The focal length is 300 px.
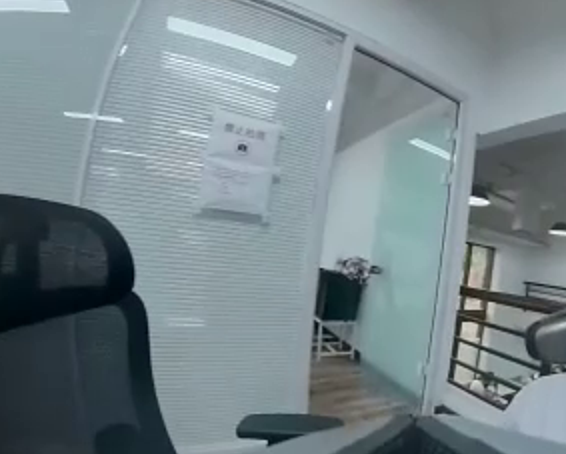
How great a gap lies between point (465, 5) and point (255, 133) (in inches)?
76.43

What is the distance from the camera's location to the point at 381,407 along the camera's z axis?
72.40 inches

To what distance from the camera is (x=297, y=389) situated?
1.478 metres

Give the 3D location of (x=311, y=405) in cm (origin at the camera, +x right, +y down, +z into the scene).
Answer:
(11.8, 122.8, 191.5)

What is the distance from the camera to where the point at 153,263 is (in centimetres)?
138.2

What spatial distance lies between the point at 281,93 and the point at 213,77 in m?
0.327

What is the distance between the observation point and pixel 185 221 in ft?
4.639

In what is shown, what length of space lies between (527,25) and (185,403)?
3184 mm

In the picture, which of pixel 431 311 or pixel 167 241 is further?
pixel 431 311

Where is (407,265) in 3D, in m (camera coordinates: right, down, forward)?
(0.905, 0.276, 2.099)

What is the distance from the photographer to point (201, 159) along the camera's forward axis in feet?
4.698

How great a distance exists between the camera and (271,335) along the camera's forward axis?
1467 mm

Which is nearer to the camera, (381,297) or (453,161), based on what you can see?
(453,161)

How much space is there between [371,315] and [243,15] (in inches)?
92.13

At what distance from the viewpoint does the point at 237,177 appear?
1.460 metres

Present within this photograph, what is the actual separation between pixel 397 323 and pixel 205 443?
1.534 metres

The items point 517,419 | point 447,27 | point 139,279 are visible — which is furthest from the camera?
point 447,27

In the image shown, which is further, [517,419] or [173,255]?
[173,255]

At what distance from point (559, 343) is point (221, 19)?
1798 millimetres

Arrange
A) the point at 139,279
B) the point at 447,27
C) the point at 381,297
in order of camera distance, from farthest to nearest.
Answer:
the point at 381,297 > the point at 447,27 > the point at 139,279

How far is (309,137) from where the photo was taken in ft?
5.042

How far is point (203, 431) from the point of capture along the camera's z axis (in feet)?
4.518

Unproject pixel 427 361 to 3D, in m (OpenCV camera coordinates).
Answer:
(0.905, 0.902, 1.702)
